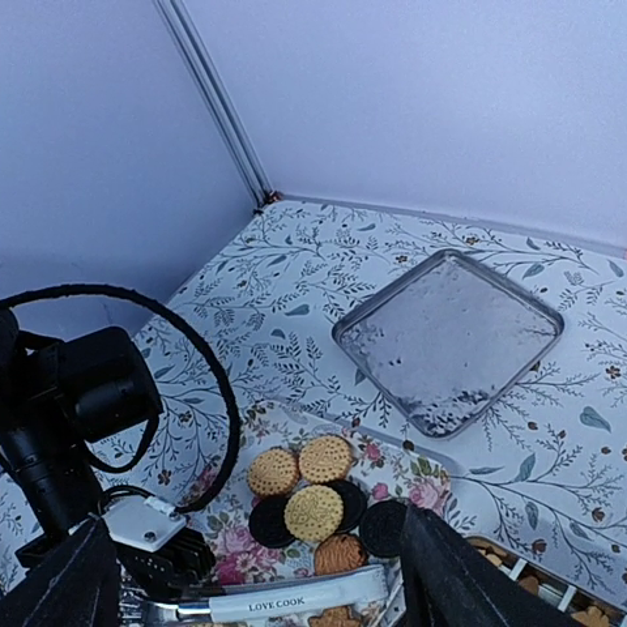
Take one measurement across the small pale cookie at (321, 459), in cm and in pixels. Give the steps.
True size ~ 4.6 cm
Edges: (299, 459), (352, 459)
Size in pixels = 352 - 299 = 53 px
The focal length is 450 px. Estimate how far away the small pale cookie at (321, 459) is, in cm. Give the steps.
Depth = focal length * true size / size in pixels = 450 * 4.6 / 53 = 39.1 cm
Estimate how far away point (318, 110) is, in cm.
59.3
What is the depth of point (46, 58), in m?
0.503
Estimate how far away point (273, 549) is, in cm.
33.2
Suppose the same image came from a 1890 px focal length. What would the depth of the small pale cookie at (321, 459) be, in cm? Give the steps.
Depth = focal length * true size / size in pixels = 1890 * 4.6 / 53 = 164.0 cm
